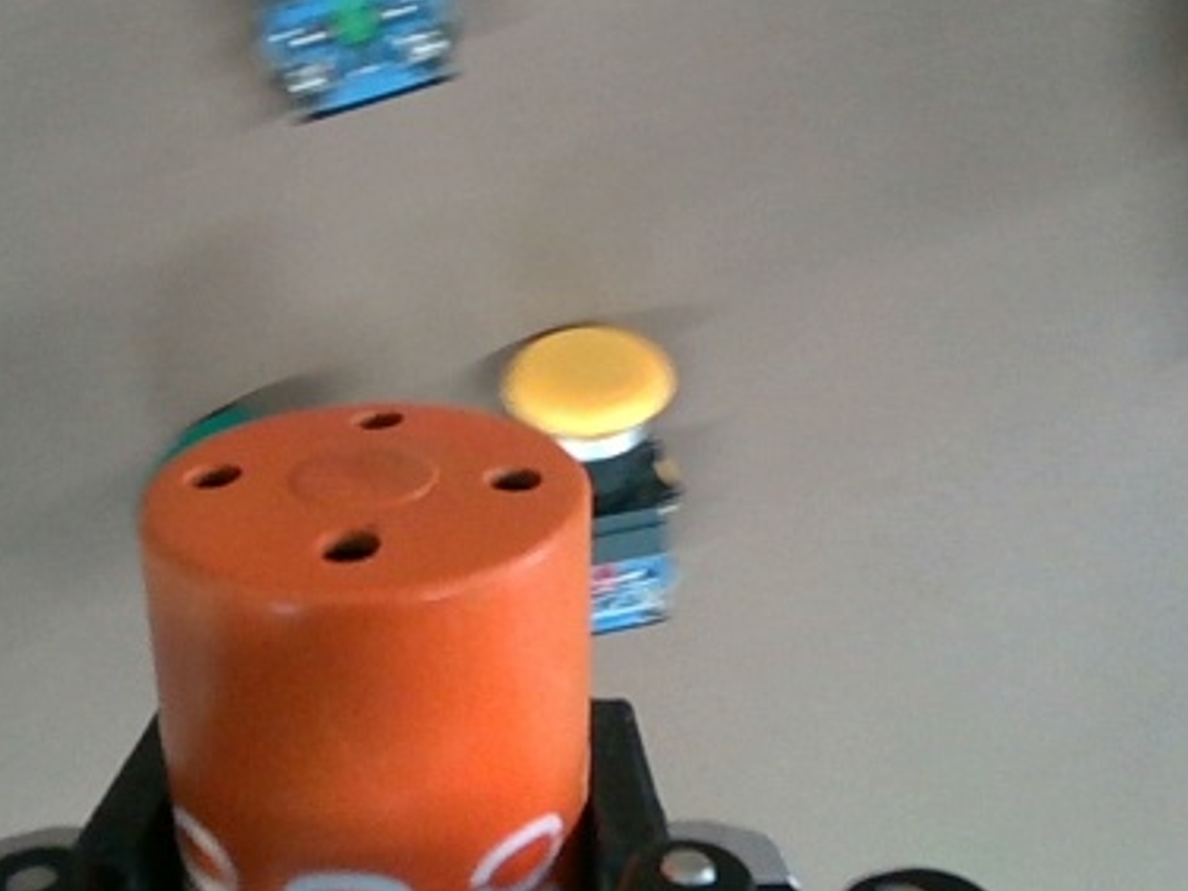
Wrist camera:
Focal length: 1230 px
The yellow-capped button seen at [595, 380], when compared with the orange cylinder seen at [371, 573] in the photo, sits on the right.
Pushing the yellow-capped button seen at [595, 380] to the orange cylinder seen at [371, 573] moves it, in depth from the camera, closer
